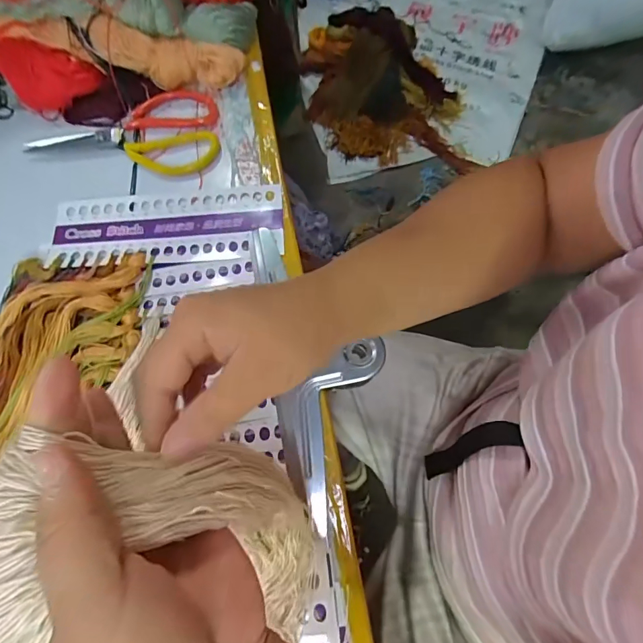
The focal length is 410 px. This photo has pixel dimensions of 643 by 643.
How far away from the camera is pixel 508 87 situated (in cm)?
121.6

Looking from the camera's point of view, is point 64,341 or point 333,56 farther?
point 333,56

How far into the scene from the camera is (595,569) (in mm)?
215

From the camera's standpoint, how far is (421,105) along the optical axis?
3.845 ft

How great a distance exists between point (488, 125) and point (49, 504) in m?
1.333

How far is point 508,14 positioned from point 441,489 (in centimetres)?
151.4

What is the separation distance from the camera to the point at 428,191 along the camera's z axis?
3.765 ft

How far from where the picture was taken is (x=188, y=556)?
0.594 ft

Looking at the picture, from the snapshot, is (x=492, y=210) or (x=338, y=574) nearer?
(x=492, y=210)

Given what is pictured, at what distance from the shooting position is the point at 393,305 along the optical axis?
0.264 m

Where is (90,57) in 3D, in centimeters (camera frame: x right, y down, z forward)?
(-25.5, -29.1, 45.3)

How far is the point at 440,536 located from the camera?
38.6cm

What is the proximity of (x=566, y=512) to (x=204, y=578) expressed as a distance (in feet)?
0.708

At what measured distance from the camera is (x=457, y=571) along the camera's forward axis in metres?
0.361

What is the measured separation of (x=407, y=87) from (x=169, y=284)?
3.458ft

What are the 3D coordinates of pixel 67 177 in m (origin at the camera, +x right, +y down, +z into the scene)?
(-0.285, -0.161, 0.461)

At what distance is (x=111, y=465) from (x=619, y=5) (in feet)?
5.203

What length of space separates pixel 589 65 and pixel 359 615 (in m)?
1.492

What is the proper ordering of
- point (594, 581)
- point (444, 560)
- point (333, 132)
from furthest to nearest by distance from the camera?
point (333, 132) > point (444, 560) > point (594, 581)

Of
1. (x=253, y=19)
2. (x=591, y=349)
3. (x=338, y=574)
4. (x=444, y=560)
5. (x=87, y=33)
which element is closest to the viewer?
(x=591, y=349)

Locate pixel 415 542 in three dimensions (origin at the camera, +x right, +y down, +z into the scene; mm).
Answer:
(96, 226, 420)

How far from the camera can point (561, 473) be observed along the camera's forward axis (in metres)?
0.267

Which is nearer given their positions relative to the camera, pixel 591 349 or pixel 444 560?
pixel 591 349
